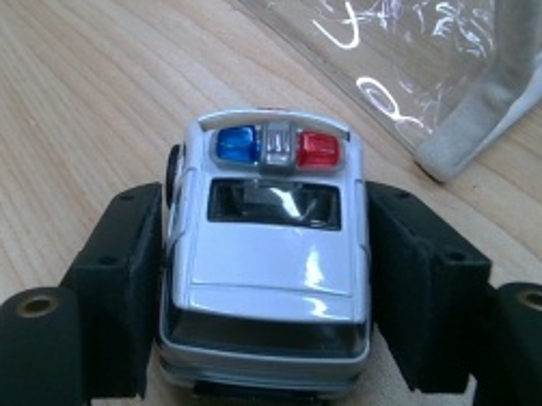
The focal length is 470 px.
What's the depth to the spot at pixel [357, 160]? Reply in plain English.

The estimated depth of the spot at pixel [357, 160] from the camera is 87 millimeters.

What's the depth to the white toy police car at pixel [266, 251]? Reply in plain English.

The estimated depth of the white toy police car at pixel [266, 251] from the camera is 75 millimeters.

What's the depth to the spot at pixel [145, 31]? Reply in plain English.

The estimated depth of the spot at pixel [145, 31] from the camera is 143 millimeters.

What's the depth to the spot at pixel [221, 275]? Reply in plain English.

The estimated depth of the spot at pixel [221, 275] from the camera is 72 millimeters.

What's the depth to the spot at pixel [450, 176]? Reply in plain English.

The estimated depth of the spot at pixel [450, 176] from the camera is 123 millimeters.

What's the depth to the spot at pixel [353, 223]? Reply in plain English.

The estimated depth of the spot at pixel [353, 223] from the camera is 79 millimeters.

